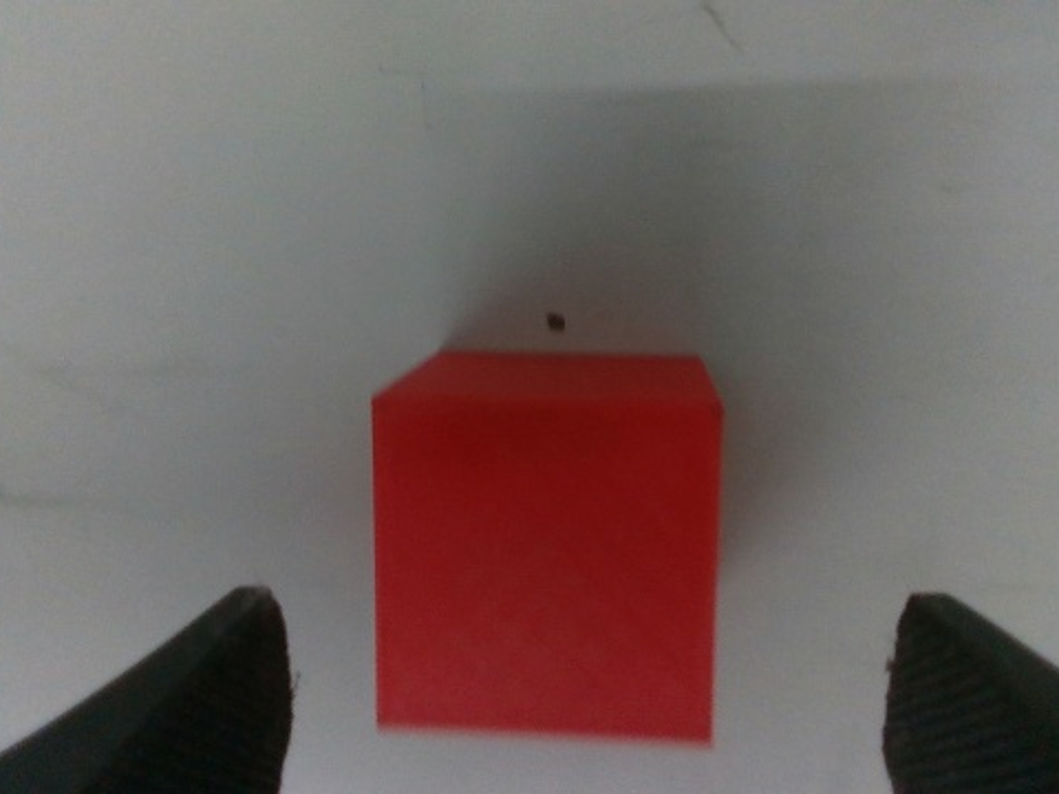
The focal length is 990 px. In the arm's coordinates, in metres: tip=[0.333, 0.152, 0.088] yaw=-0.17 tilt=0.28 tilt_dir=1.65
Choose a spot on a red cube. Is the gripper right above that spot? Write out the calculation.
Red cube: pixel (546, 453)
Where the gripper would land: (585, 611)
Offset right in the picture: about -0.006 m
Offset up in the picture: about 0.023 m
Picture right, in the arm's axes = (cos(yaw), sin(yaw)) = (cos(-0.17), sin(-0.17)) = (0.986, -0.169)
Picture up, in the arm's axes = (-sin(yaw), cos(yaw)) = (0.169, 0.986)
Move = offset right * picture right + offset up * picture up = -0.006 * (0.986, -0.169) + 0.023 * (0.169, 0.986) = (-0.002, 0.024) m
Target = tip + move = (0.333, 0.152) + (-0.002, 0.024) = (0.331, 0.176) m
Length of the move = sqrt((-0.002)^2 + 0.024^2) = 0.024 m
Lined up (within 0.02 m)? 0.024 >= 0.02, so no
